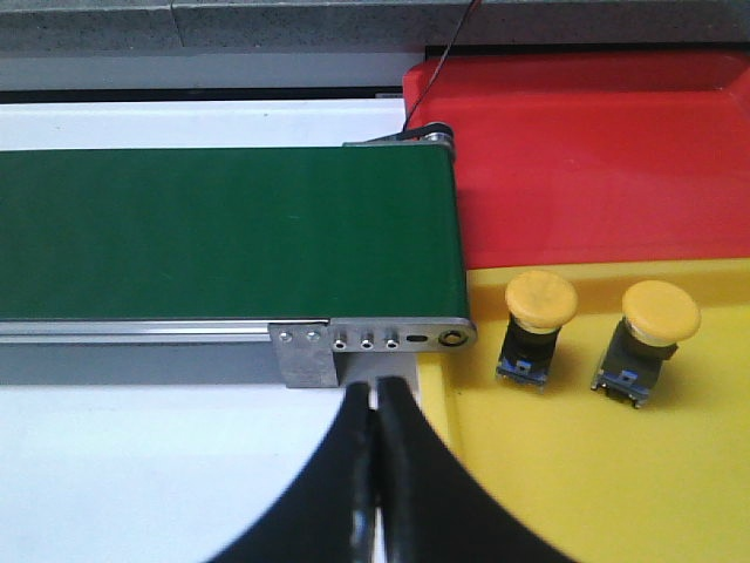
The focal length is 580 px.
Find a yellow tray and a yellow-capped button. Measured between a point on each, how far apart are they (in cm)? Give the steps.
Yellow tray: at (615, 481), depth ≈ 31.8 cm
Yellow-capped button: at (543, 299), depth ≈ 30.7 cm
Difference across the image ≈ 10.8 cm
Depth difference = 31.8 − 30.7 = 1.1 cm
Total distance = √(difference across the image² + depth difference²) = √(10.8² + 1.1²) = 10.9 cm
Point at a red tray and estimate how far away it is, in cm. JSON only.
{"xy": [600, 157], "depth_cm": 49.6}
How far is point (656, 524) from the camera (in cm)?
30.2
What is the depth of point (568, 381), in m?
0.36
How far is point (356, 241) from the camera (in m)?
0.35
